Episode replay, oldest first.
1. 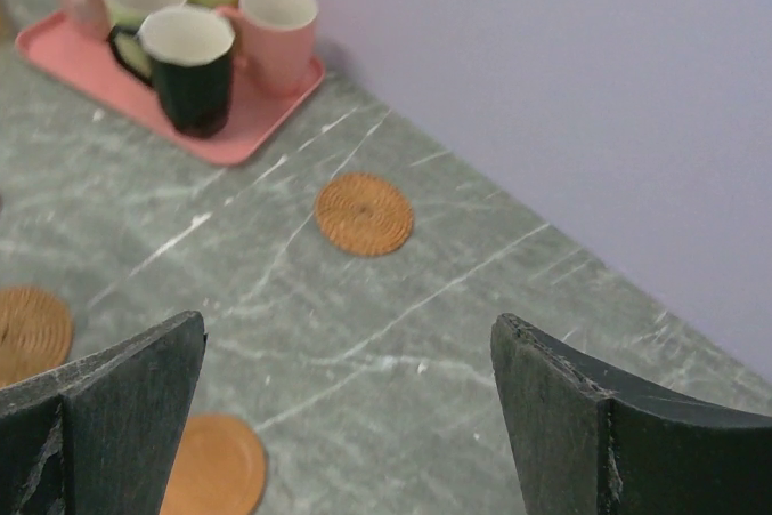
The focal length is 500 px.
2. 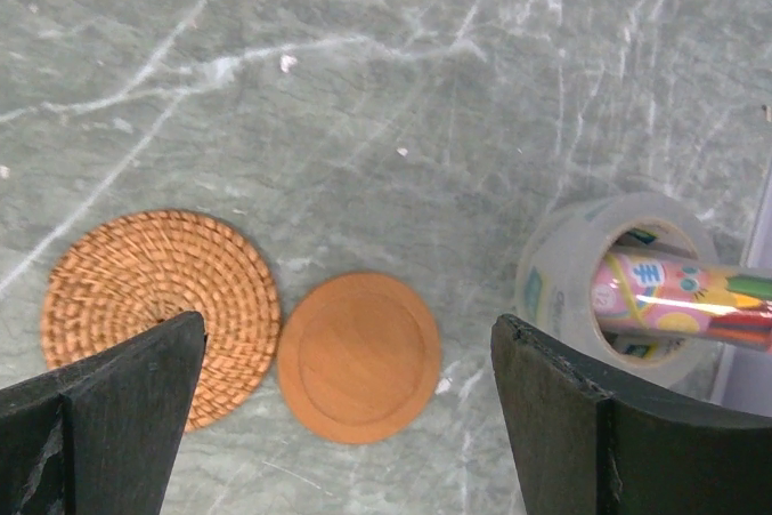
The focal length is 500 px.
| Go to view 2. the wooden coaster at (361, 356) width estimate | 4 inches. |
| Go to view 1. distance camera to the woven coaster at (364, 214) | 21 inches. |
